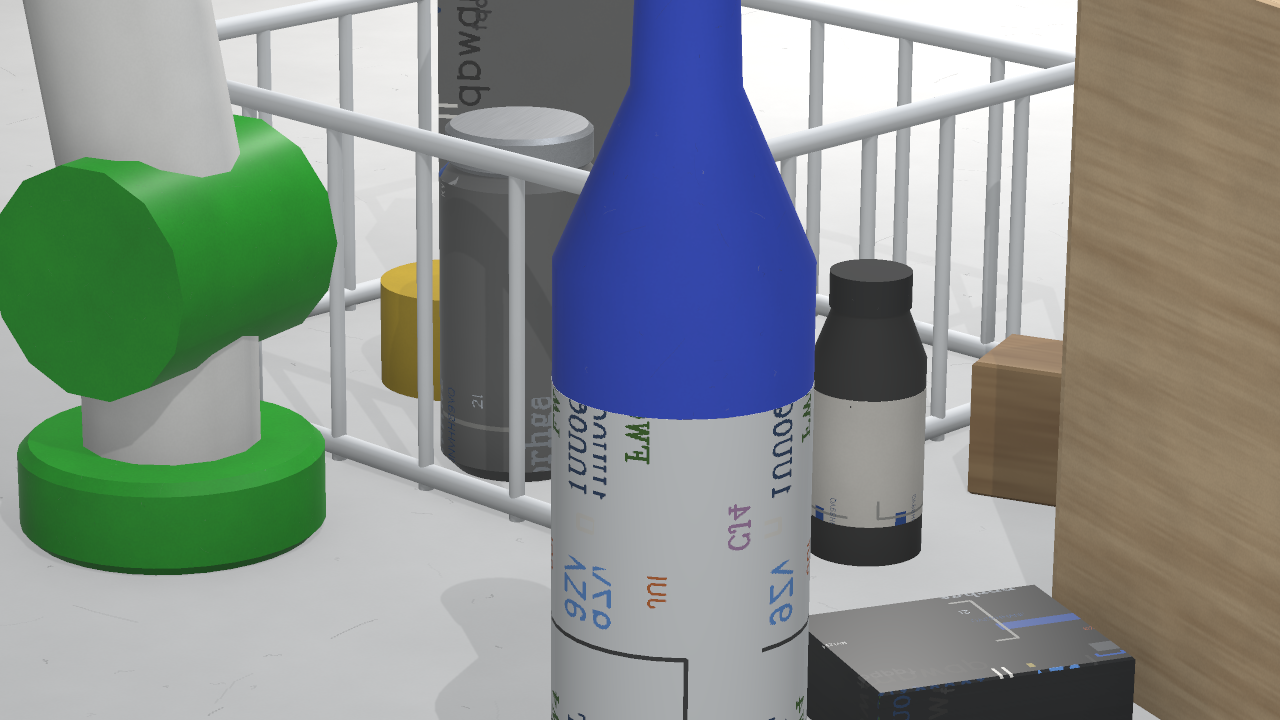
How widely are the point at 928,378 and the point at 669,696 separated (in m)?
0.53

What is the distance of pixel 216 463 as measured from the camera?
138.8 centimetres

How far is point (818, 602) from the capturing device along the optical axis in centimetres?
135.7

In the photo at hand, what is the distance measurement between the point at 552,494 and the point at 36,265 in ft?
1.06

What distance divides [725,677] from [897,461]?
0.30m

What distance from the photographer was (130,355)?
135.5 centimetres

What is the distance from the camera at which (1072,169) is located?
1.27 m

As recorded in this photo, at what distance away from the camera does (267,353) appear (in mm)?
1633

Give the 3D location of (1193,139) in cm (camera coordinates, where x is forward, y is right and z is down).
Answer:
(119.7, 17.3, -6.9)

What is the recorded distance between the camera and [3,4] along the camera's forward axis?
2.30 metres

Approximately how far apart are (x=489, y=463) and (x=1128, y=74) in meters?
0.35

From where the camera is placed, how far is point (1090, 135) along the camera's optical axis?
1252 millimetres

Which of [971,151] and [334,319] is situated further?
[971,151]

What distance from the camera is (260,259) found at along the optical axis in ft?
4.51

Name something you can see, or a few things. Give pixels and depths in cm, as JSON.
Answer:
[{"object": "bottle", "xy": [868, 419], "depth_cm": 137.5}]

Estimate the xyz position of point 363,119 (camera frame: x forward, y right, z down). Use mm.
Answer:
(1445, -104, -91)

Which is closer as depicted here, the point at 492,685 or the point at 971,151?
the point at 492,685

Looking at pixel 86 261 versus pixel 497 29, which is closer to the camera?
pixel 86 261
